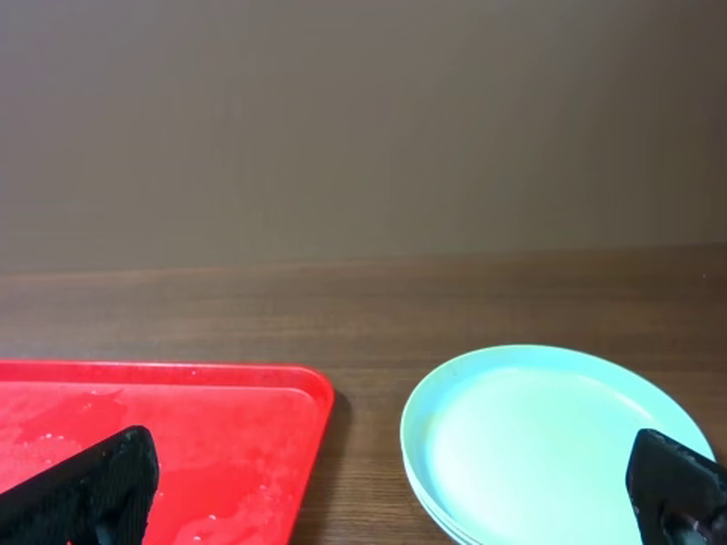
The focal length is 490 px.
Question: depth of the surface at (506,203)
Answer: 58.4cm

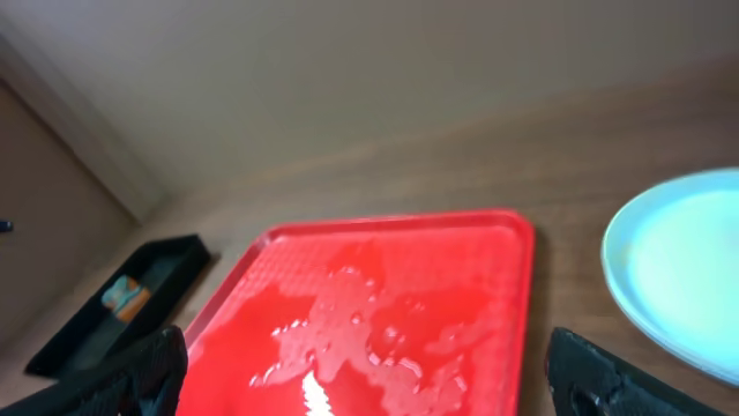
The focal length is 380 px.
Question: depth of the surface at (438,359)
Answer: 31.3cm

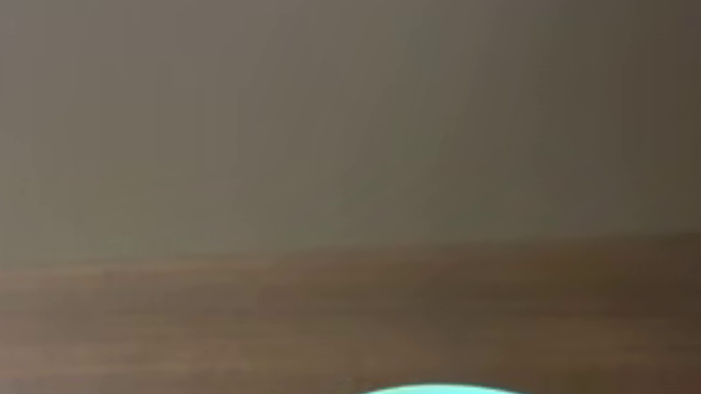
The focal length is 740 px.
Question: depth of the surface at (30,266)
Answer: 60.7cm

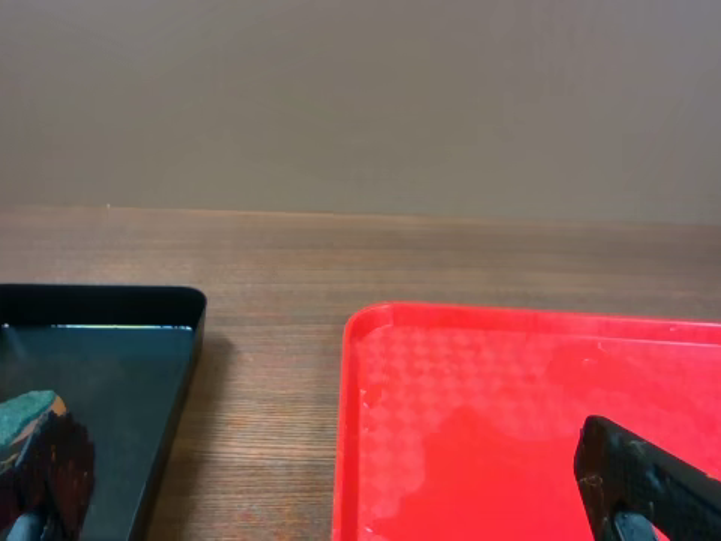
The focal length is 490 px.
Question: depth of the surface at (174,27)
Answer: 49.8cm

